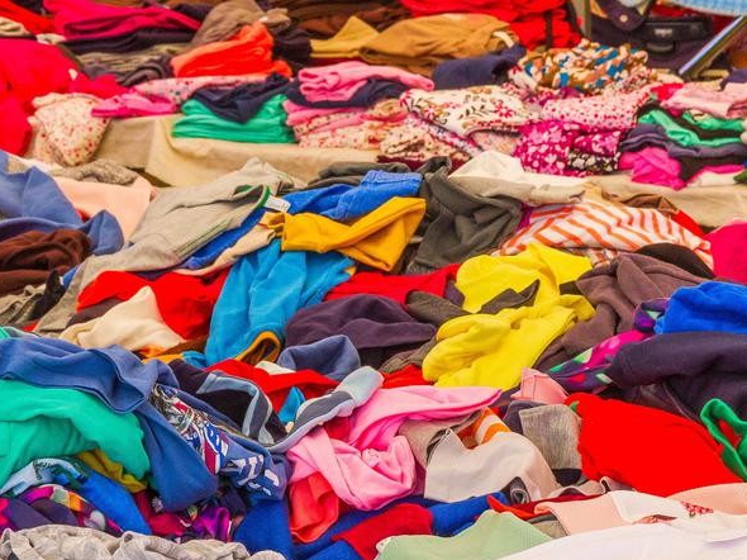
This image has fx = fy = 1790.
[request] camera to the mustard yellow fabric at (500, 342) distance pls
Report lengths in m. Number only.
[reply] 3.252
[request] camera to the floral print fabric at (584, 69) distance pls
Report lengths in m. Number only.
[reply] 4.859
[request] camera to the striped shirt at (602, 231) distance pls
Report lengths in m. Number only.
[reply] 3.767
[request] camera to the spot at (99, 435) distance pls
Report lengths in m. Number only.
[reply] 2.642
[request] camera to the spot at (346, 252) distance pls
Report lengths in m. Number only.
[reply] 3.769
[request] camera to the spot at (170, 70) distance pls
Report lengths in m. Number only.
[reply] 5.500
